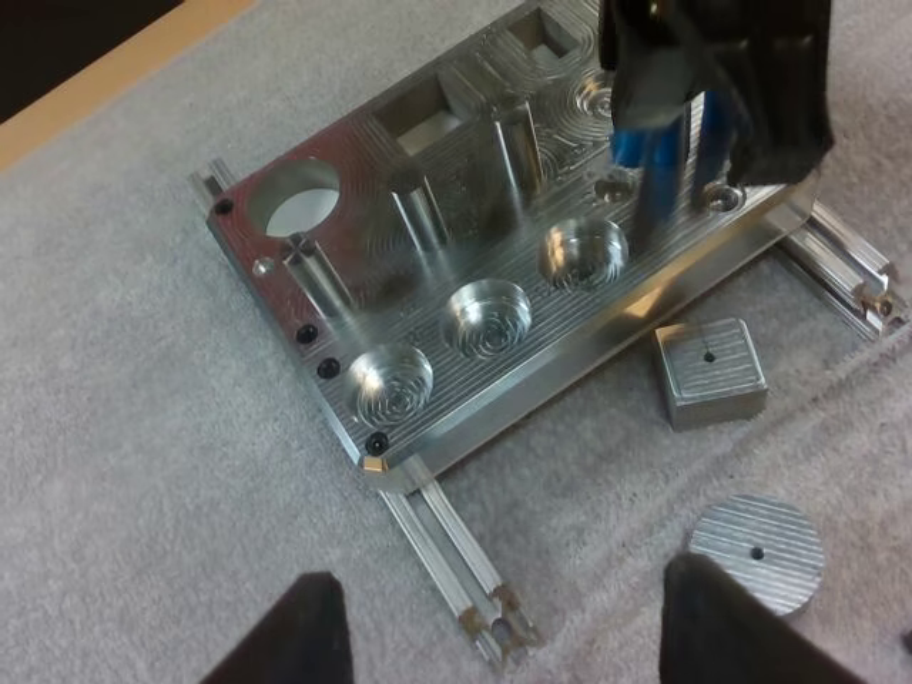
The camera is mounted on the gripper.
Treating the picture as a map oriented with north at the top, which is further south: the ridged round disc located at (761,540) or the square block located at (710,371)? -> the ridged round disc
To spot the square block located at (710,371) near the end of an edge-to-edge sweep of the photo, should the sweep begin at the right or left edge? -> left
